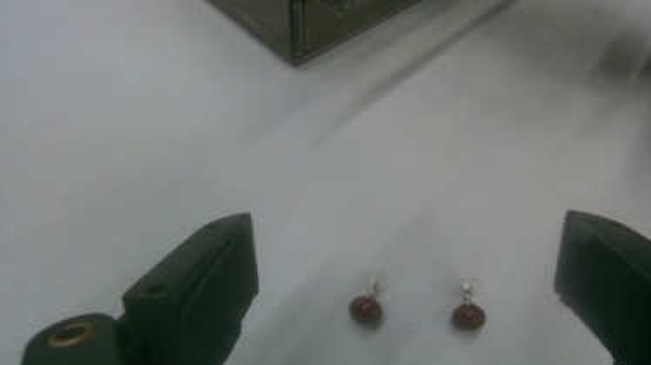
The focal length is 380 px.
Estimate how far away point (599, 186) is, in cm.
17.6
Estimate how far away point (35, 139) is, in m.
0.149
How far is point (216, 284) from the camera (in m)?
0.072
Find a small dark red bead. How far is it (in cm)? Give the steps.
Pixel: (364, 308)
Endpoints: (348, 310), (382, 310)
Size in the image = 382 − 348 = 34 px
Physical size ≈ 1.1 cm
Depth = focal length × physical size ÷ size in the image = 380 × 1.1 ÷ 34 = 12.3 cm
